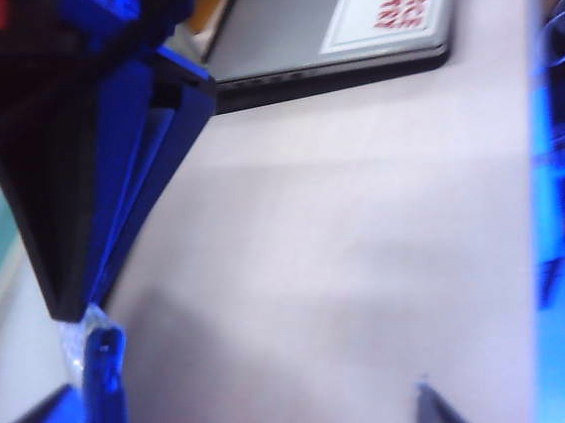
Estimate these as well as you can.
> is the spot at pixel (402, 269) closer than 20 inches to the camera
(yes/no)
yes
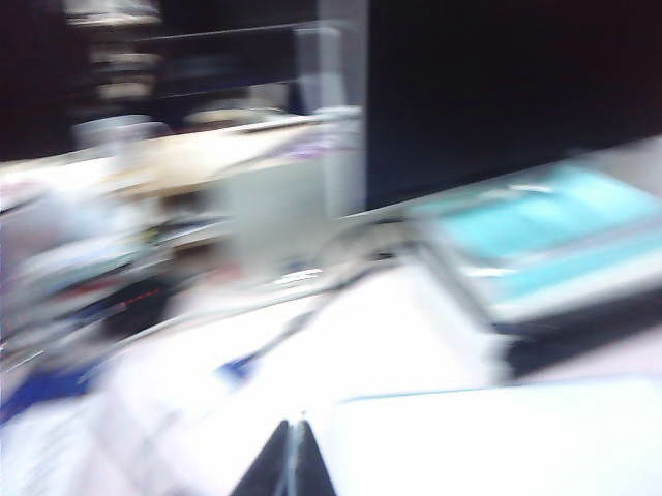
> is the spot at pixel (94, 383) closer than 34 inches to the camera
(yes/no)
yes
